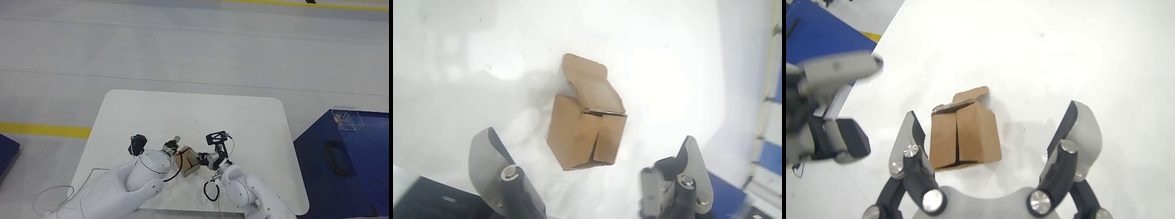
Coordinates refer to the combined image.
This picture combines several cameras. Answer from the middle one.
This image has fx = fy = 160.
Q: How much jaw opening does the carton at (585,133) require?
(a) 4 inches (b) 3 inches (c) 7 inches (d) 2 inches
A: a
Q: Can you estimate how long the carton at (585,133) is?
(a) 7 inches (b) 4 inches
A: a
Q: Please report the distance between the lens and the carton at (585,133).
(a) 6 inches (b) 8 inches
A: b
